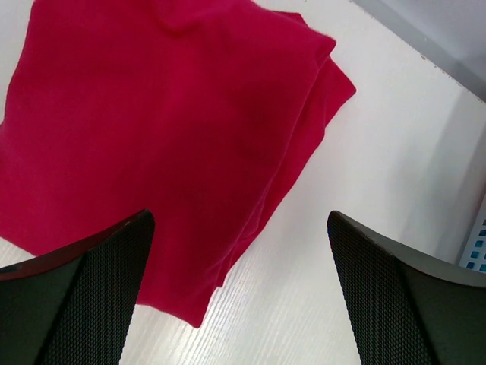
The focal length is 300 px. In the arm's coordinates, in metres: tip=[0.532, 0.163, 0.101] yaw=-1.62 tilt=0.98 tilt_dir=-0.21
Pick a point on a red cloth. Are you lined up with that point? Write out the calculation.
Red cloth: at (183, 109)
Where the gripper would land if lowered straight down: (227, 216)
Gap right in the image ≈ -0.027 m
Gap up in the image ≈ 0.064 m
Image right, in the arm's axes = (cos(yaw), sin(yaw)) = (cos(-1.62), sin(-1.62)) = (-0.049, -0.999)
Image up, in the arm's axes = (-sin(yaw), cos(yaw)) = (0.999, -0.049)
Move = gap right × image right + gap up × image up = -0.027 × (-0.049, -0.999) + 0.064 × (0.999, -0.049) = (0.065, 0.024) m
Goal = tip + move = (0.532, 0.163) + (0.065, 0.024) = (0.597, 0.187) m
Length of the move = √(0.065² + 0.024²) = 0.069 m
Lined up (within 0.02 m)? 0.069 ≥ 0.02, so no
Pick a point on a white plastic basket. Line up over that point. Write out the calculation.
White plastic basket: at (473, 258)
Where the gripper would land if lowered straight down: (227, 216)
Gap right in the image ≈ 0.221 m
Gap up in the image ≈ -0.038 m
Image right, in the arm's axes = (cos(yaw), sin(yaw)) = (cos(-1.62), sin(-1.62)) = (-0.049, -0.999)
Image up, in the arm's axes = (-sin(yaw), cos(yaw)) = (0.999, -0.049)
Move = gap right × image right + gap up × image up = 0.221 × (-0.049, -0.999) + (-0.038) × (0.999, -0.049) = (-0.049, -0.219) m
Goal = tip + move = (0.532, 0.163) + (-0.049, -0.219) = (0.483, -0.056) m
Length of the move = √((-0.049)² + (-0.219)²) = 0.224 m
Lined up to begin with (within 0.02 m)? 0.224 ≥ 0.02, so no
